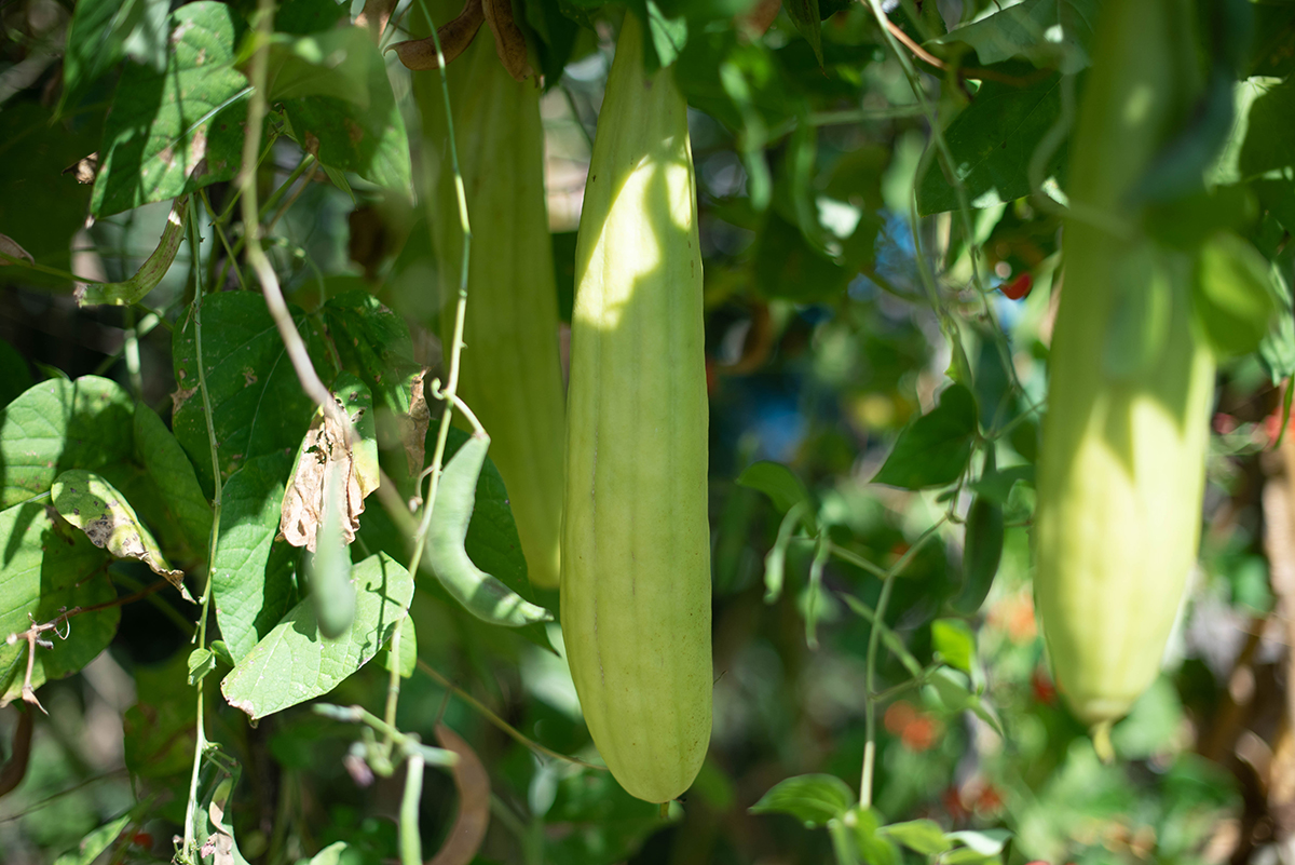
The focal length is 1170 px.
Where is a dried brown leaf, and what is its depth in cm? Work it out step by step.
Pixel: (416, 424)
Edge pixels: (413, 475), (420, 372)
Apparent span = √((420 - 413)² + (475 - 372)²) = 103 px
Actual span ≈ 4.8 cm
Distance = focal length × actual span / apparent span = 1170 × 4.8 / 103 = 54.5 cm
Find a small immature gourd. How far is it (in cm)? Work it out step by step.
Pixel: (640, 442)
Edge pixels: (627, 14), (640, 798)
Apparent span = √((640 - 627)² + (798 - 14)²) = 784 px
Actual span ≈ 33.7 cm
Distance = focal length × actual span / apparent span = 1170 × 33.7 / 784 = 50.3 cm
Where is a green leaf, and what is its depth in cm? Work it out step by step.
Pixel: (253, 556)
Edge pixels: (240, 659), (260, 457)
Apparent span = √((260 - 240)² + (659 - 457)²) = 203 px
Actual span ≈ 9.2 cm
Distance = focal length × actual span / apparent span = 1170 × 9.2 / 203 = 53.0 cm
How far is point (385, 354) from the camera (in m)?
0.556
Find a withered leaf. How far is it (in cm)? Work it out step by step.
Pixel: (312, 482)
Edge pixels: (307, 548), (331, 418)
Apparent span = √((331 - 307)² + (548 - 418)²) = 132 px
Actual span ≈ 5.6 cm
Distance = focal length × actual span / apparent span = 1170 × 5.6 / 132 = 49.6 cm
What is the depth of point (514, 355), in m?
0.602
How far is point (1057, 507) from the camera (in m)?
0.400
